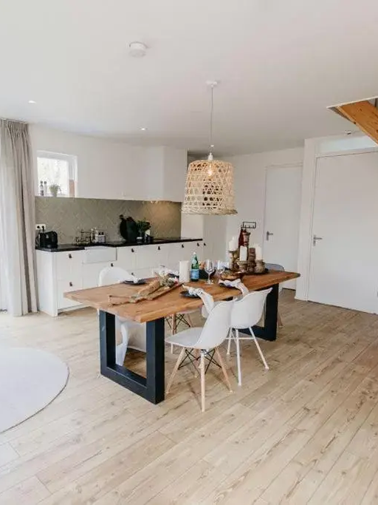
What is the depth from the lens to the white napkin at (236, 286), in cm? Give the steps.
Edges: (220, 279), (249, 292)
Actual span across the view ≈ 27.7 cm
Span in pixels = √((249 - 220)² + (292 - 279)²) = 32 px
Focal length ≈ 340 px
Depth = focal length × actual span / span in pixels = 340 × 27.7 / 32 = 294.3 cm
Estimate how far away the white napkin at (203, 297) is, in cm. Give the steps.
Edges: (185, 287), (207, 315)
Actual span across the view ≈ 26.3 cm
Span in pixels = √((207 - 185)² + (315 - 287)²) = 36 px
Depth = focal length × actual span / span in pixels = 340 × 26.3 / 36 = 248.4 cm
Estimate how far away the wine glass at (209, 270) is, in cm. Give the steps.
Edges: (209, 259), (209, 283)
Actual span across the view ≈ 24.1 cm
Span in pixels = 283 - 259 = 24 px
Depth = focal length × actual span / span in pixels = 340 × 24.1 / 24 = 341.4 cm
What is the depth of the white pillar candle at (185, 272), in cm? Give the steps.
Edges: (184, 260), (184, 282)
Actual span across the view ≈ 20.6 cm
Span in pixels = 282 - 260 = 22 px
Depth = focal length × actual span / span in pixels = 340 × 20.6 / 22 = 318.4 cm
